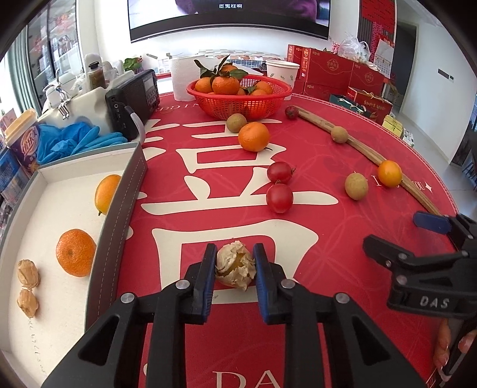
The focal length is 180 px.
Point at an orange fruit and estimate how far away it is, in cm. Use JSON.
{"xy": [254, 135], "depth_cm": 18.6}
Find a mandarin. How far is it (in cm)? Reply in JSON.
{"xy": [222, 85], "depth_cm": 22.1}
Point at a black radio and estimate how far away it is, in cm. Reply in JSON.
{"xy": [138, 93], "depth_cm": 22.3}
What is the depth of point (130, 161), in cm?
14.6
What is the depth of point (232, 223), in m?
0.15
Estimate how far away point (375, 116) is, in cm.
107.2
